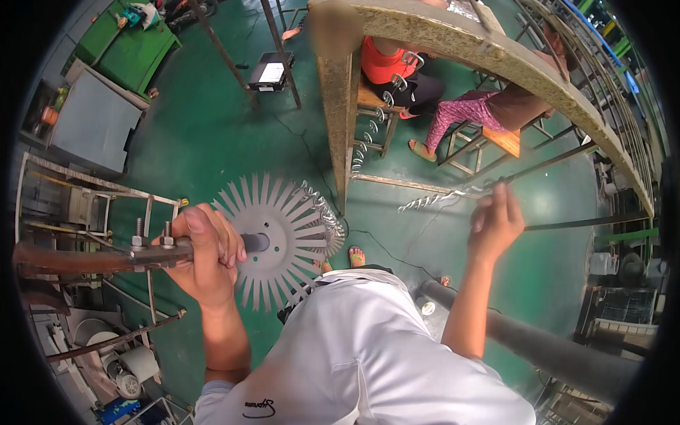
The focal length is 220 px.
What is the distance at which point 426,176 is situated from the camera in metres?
1.726

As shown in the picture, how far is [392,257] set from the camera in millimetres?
1490

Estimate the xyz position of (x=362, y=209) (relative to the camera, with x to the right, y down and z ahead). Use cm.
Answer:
(16.2, -2.0, 154.8)

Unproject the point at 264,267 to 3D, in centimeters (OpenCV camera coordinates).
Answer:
(-11.4, 8.3, 30.9)

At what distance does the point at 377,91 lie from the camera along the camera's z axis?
3.181 ft

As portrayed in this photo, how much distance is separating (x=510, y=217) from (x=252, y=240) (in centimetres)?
39.2

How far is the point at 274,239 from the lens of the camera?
1.036ft

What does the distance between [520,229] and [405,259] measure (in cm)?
129.6

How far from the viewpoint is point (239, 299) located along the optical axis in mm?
296

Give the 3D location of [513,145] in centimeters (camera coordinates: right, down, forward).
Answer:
(105.0, -40.2, 96.7)

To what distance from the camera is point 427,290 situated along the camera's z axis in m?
1.394

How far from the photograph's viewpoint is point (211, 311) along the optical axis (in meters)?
0.184

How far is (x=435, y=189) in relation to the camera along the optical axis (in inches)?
48.99

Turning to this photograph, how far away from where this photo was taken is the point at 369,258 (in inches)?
59.01
